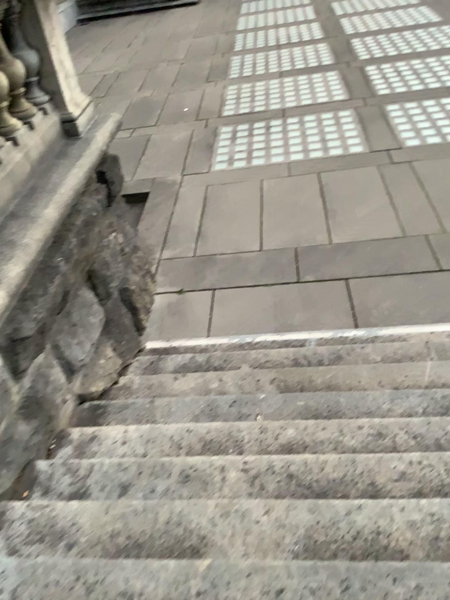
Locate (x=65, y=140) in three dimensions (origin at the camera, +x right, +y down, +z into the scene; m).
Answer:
(-1.11, -1.07, 3.48)

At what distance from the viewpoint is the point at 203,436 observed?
275cm

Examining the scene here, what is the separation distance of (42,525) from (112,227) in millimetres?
2307

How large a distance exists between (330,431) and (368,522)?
724mm

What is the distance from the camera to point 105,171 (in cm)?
395

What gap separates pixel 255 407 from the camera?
3008mm

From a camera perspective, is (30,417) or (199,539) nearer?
(199,539)

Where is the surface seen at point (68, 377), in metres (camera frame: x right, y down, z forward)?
(-0.98, 0.53, 3.11)

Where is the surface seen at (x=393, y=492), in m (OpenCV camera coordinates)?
(0.74, 0.87, 2.17)

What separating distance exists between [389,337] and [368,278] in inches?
36.5

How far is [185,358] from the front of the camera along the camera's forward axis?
13.2 ft

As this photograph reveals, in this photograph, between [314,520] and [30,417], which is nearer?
[314,520]

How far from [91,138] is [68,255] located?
44.7 inches

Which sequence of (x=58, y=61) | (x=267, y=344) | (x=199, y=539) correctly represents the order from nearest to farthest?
(x=199, y=539) → (x=58, y=61) → (x=267, y=344)

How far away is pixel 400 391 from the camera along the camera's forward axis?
305 cm

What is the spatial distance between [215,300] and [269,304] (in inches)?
21.5

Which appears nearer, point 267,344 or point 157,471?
point 157,471

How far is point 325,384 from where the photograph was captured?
3275 mm

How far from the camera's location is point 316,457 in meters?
2.49

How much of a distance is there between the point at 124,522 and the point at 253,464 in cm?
68

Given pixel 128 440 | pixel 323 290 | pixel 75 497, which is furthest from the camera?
pixel 323 290

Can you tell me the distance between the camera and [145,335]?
445cm

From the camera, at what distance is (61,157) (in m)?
3.33
